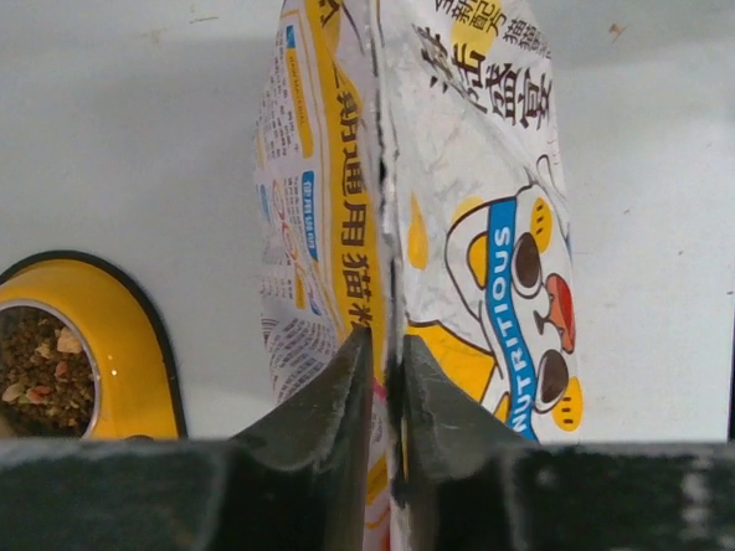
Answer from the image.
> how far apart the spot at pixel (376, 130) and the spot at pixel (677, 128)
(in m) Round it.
0.29 m.
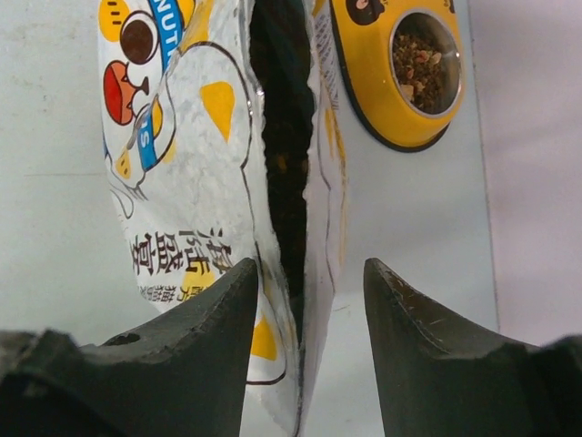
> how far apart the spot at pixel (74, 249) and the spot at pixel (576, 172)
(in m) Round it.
0.62 m.
